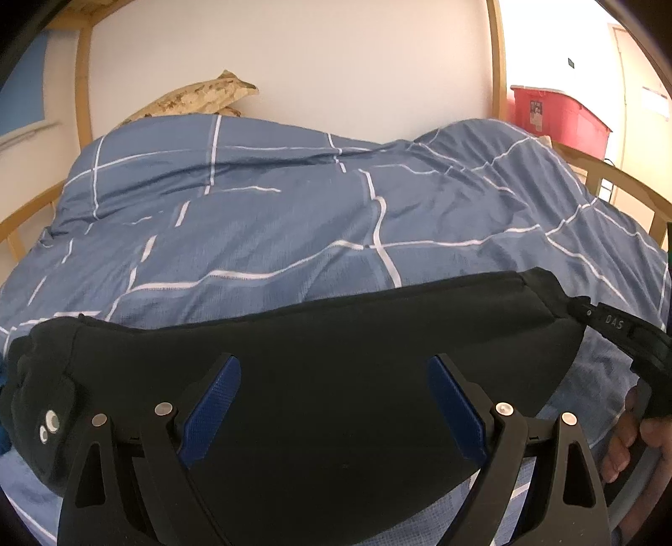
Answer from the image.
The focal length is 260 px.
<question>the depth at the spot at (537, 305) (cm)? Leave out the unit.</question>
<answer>18.5</answer>
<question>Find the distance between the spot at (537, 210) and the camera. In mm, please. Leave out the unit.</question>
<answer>400</answer>
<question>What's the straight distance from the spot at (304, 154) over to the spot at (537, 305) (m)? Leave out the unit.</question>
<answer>0.623</answer>
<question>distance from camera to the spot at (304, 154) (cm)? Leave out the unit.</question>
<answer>61.6</answer>
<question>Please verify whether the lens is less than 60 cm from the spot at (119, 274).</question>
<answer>yep</answer>
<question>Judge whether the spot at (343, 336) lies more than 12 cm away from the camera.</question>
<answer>yep</answer>
